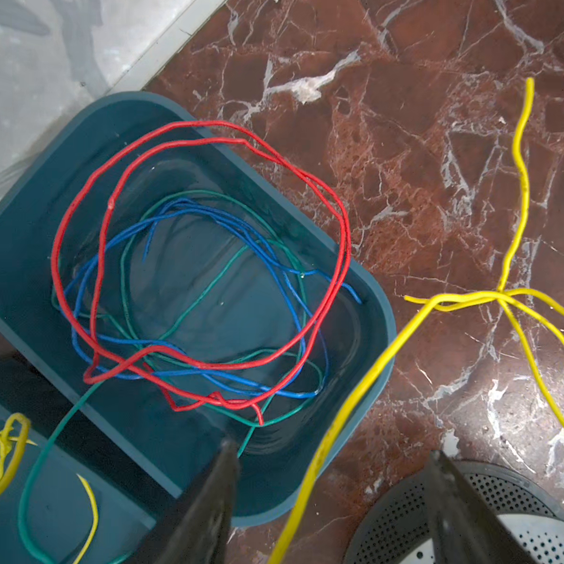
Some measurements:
To grab the grey perforated spool at [391, 533], should the gripper head left or right in the camera's view?
Answer:
right
Which side should I shove the grey perforated spool at [391, 533] from, left or right, so it slides out of the frame across the closer side edge?
Answer:
left
